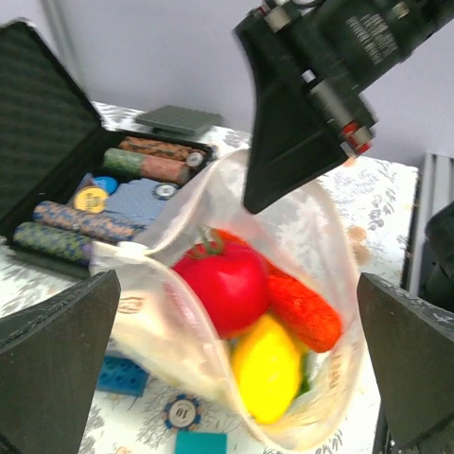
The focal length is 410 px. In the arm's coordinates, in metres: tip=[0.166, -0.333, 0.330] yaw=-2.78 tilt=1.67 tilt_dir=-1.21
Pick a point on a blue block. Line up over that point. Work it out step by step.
Blue block: at (121, 375)
Spot straight below the gripper: below the picture
Error right in the picture ~ -0.134 m
Error up in the picture ~ 0.107 m
Picture right, in the arm's axes = (cos(yaw), sin(yaw)) = (cos(-2.78), sin(-2.78)) = (-0.935, -0.354)
Picture up, in the arm's axes = (-sin(yaw), cos(yaw)) = (0.354, -0.935)
Move = error right * picture right + error up * picture up = -0.134 * (-0.935, -0.354) + 0.107 * (0.354, -0.935) = (0.163, -0.053) m
Target = tip + move = (0.166, -0.333) + (0.163, -0.053) = (0.329, -0.386) m
Distance to move = sqrt(0.163**2 + (-0.053)**2) = 0.171 m
Lined up to begin with (within 0.02 m)? 0.171 >= 0.02, so no
